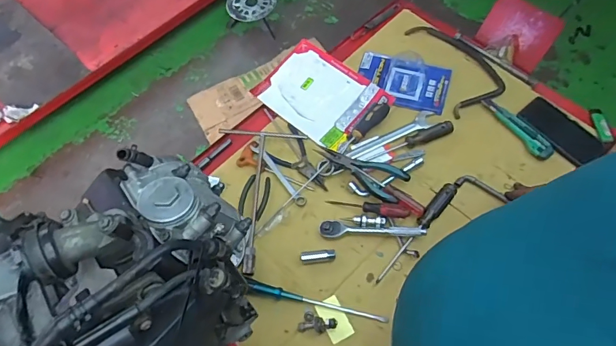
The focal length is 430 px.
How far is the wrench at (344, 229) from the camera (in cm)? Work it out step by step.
Edges: (319, 229), (426, 229)
Actual span parallel to the image plane ~ 20.3 cm
Apparent span = 426 - 319 = 107 px
Depth = focal length * actual span / apparent span = 430 * 20.3 / 107 = 81.6 cm
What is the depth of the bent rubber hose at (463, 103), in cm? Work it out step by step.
Edges: (407, 30), (459, 118)
Actual span parallel to the image plane ~ 23.3 cm
Apparent span = sqrt((459 - 407)**2 + (118 - 30)**2) = 102 px
Depth = focal length * actual span / apparent span = 430 * 23.3 / 102 = 98.2 cm
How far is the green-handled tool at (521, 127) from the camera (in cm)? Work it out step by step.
Edges: (487, 99), (549, 157)
Actual span parallel to the image plane ~ 17.7 cm
Apparent span = sqrt((549 - 487)**2 + (157 - 99)**2) = 85 px
Depth = focal length * actual span / apparent span = 430 * 17.7 / 85 = 89.5 cm
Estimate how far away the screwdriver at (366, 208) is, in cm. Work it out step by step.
Edges: (330, 203), (408, 208)
Actual span parallel to the image plane ~ 15.0 cm
Apparent span = sqrt((408 - 330)**2 + (208 - 203)**2) = 78 px
Depth = focal length * actual span / apparent span = 430 * 15.0 / 78 = 82.7 cm
